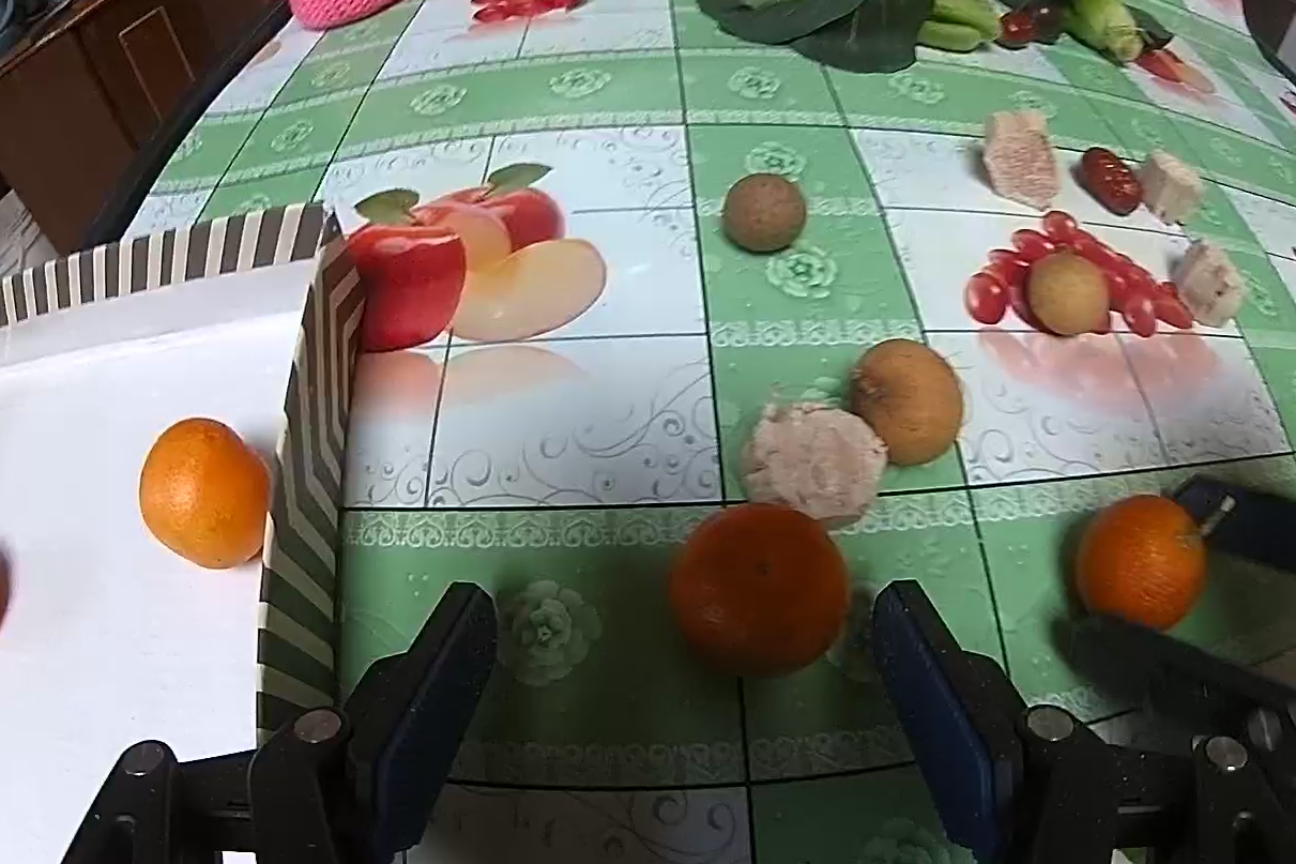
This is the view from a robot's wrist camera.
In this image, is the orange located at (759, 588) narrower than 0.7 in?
No
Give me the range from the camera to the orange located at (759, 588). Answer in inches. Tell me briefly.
I'd estimate 4.3 in.
